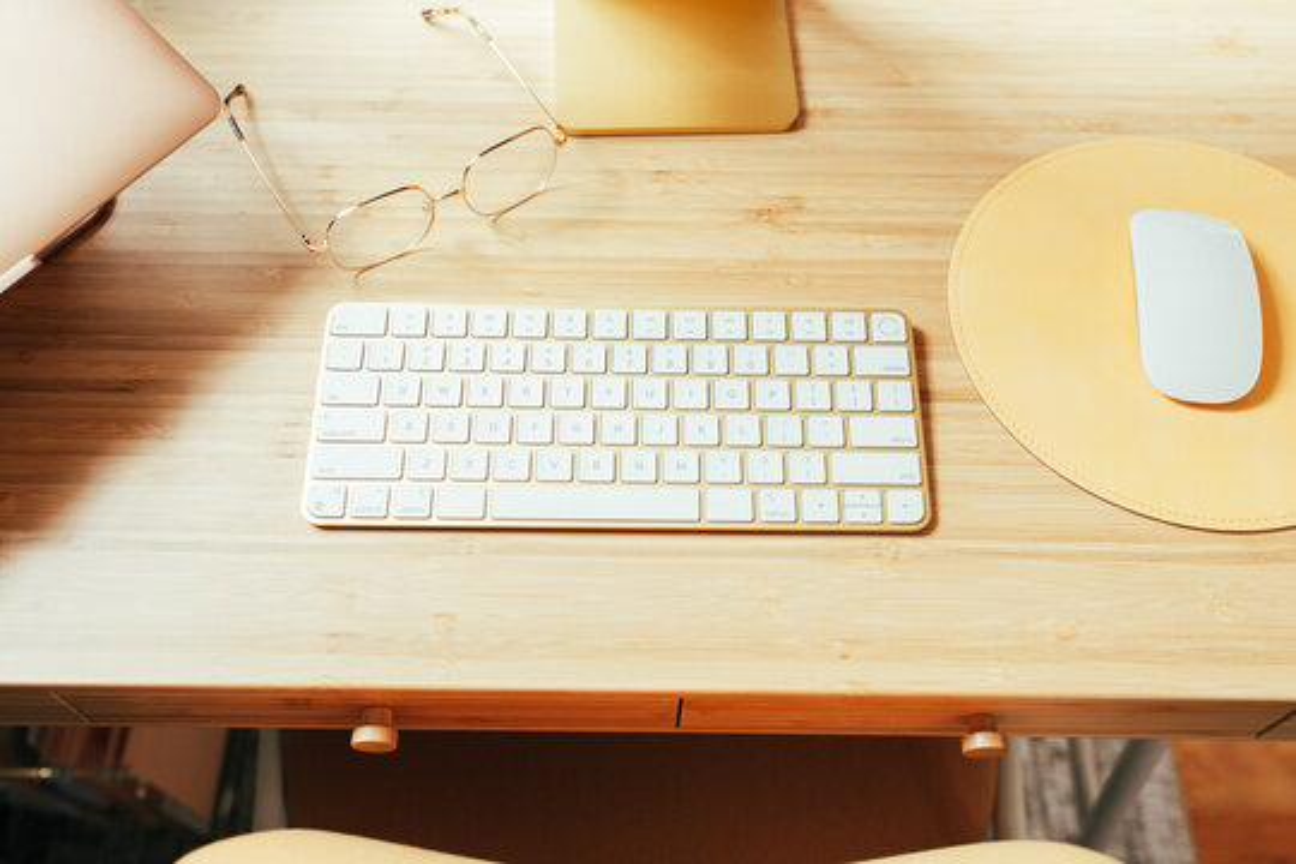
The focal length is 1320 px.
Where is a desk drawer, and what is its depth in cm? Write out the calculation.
Position in the image: (358, 699)
Opposite edges: (61, 694), (675, 714)
Apparent size = √((675 − 61)² + (714 − 694)²) = 614 px
Physical size ≈ 27.1 cm
Depth = focal length × physical size / apparent size = 1320 × 27.1 / 614 = 58.3 cm
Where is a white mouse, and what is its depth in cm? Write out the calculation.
Position in the image: (1196, 306)
Opposite edges: (1174, 212), (1218, 404)
Apparent size = √((1218 − 1174)² + (404 − 212)²) = 197 px
Physical size ≈ 9.2 cm
Depth = focal length × physical size / apparent size = 1320 × 9.2 / 197 = 61.6 cm
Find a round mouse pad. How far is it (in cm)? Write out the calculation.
Position in the image: (1090, 332)
Opposite edges: (1038, 159), (1234, 529)
Apparent size = √((1234 − 1038)² + (529 − 159)²) = 419 px
Physical size ≈ 20.0 cm
Depth = focal length × physical size / apparent size = 1320 × 20.0 / 419 = 63.0 cm
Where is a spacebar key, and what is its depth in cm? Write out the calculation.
Position in the image: (591, 502)
Opposite edges: (490, 502), (699, 505)
Apparent size = √((699 − 490)² + (505 − 502)²) = 209 px
Physical size ≈ 9.3 cm
Depth = focal length × physical size / apparent size = 1320 × 9.3 / 209 = 58.7 cm
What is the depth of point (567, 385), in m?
0.61
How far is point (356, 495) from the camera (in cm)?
58.8
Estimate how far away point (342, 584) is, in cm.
57.6
